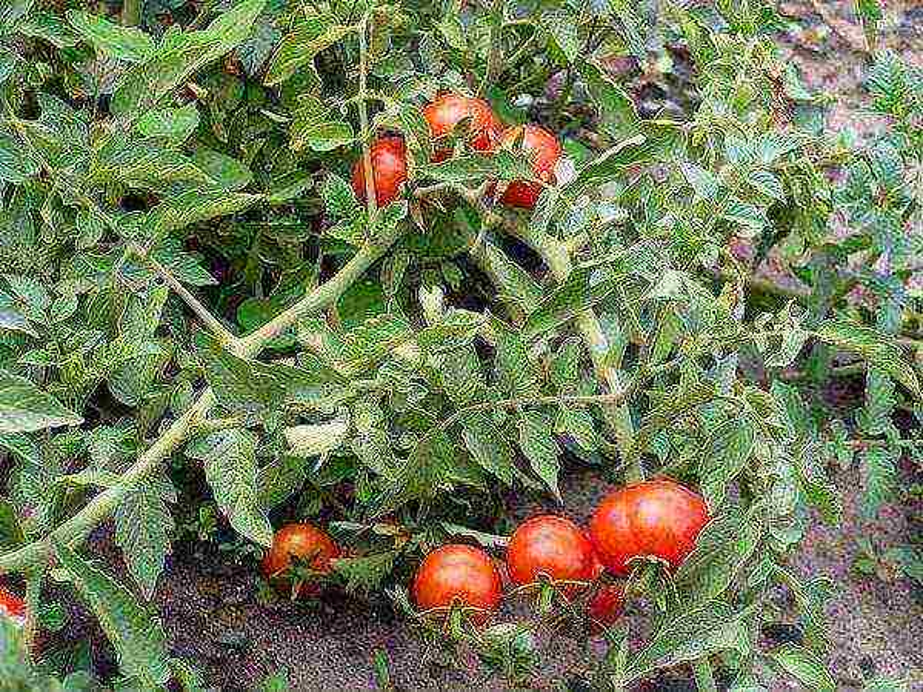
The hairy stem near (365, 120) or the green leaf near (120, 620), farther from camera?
The hairy stem.
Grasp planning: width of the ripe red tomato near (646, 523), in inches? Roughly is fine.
Around 3 in across.
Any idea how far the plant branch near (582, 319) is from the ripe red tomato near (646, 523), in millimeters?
Estimated: 174 mm.
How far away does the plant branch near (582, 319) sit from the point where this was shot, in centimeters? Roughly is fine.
Maybe 147 cm.
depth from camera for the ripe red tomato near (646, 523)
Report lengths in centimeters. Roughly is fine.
Maybe 135 cm.
